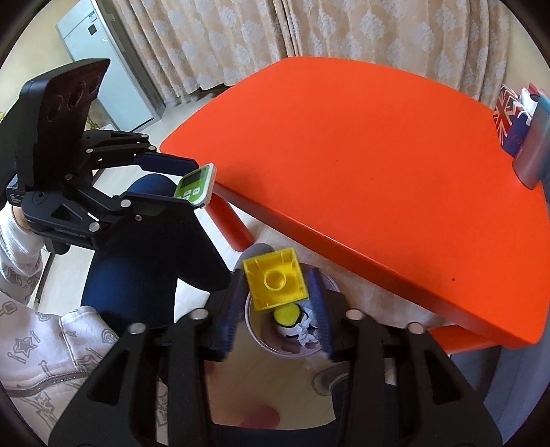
The distance from the camera to the surface at 363,226 is 0.192 metres.
In this photo, of the surface at 430,162 and the surface at 167,95, the one closer to the camera is the surface at 430,162.
The z-distance from the camera to the surface at 358,298 is 0.578 metres.
In camera coordinates, the surface at 201,127 has a depth of 0.369 metres.
As the crow flies, the surface at 163,352 to the surface at 103,233 is 0.082 metres.
